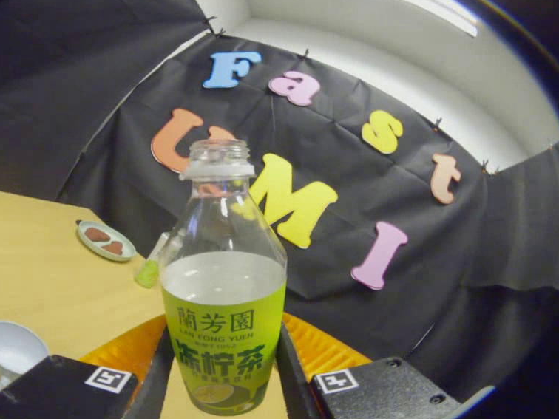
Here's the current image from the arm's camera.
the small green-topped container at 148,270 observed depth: 48.7 centimetres
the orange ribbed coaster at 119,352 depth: 7.0 centimetres
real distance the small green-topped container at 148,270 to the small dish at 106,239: 18.0 centimetres
